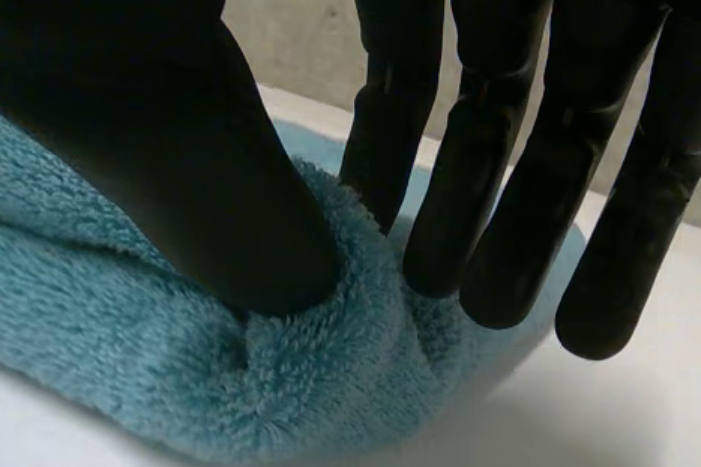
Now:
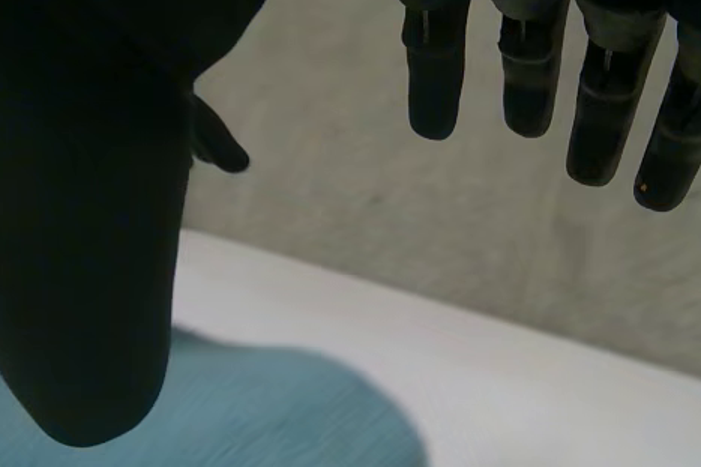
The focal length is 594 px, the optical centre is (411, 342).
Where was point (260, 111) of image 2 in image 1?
out of view
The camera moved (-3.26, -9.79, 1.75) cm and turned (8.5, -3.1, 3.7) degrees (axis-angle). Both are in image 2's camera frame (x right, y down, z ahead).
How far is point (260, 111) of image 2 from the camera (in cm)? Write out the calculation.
Match in image 1: out of view, so can't triangulate
Depth by eye ≈ 76.8 cm
